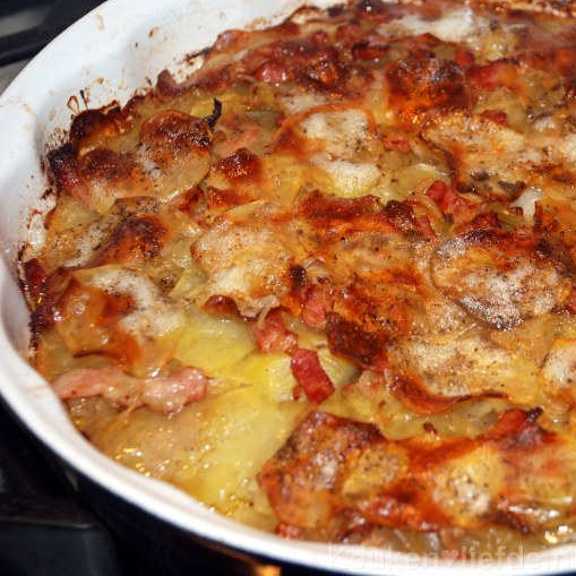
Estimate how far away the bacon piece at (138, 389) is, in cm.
63.7
